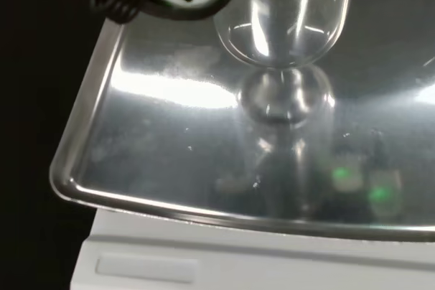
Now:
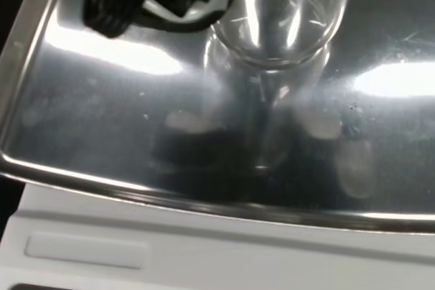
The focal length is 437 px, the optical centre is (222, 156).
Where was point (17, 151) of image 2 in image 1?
[88, 181]
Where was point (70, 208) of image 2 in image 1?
[133, 231]
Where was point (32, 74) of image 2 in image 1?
[99, 117]
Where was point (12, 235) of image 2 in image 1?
[85, 255]
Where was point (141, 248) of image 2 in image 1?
[194, 265]
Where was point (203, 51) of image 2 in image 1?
[243, 85]
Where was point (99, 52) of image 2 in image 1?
[153, 94]
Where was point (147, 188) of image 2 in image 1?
[196, 209]
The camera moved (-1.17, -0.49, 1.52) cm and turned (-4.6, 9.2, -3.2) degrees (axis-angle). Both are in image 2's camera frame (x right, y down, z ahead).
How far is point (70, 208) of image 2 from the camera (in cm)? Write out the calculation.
Same point in image 1: (133, 231)
Lens distortion: small
Without the rotation = (133, 231) rotated by (4.6, -9.2, 3.2) degrees = (55, 191)
Parallax in y = 191 − 208 = -17 px
Pixels from centre = 191 − 156 = 35 px
Depth = (focal length × move down − pixels from centre × move ahead) / parallax = (437 × (-0.49) − 35 × 1.52) / (-17) = (-214.13 − 53.2) / (-17) = -267.33 / (-17) = 15.7 cm
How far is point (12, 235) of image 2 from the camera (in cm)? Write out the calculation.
Same point in image 1: (85, 255)
Lens distortion: small
Without the rotation = (85, 255) rotated by (4.6, -9.2, 3.2) degrees = (1, 214)
Parallax in y = 214 − 235 = -21 px
Pixels from centre = 214 − 156 = 58 px
Depth = (focal length × move down − pixels from centre × move ahead) / parallax = (437 × (-0.49) − 58 × 1.52) / (-21) = (-214.13 − 88.16) / (-21) = -302.29 / (-21) = 14.4 cm
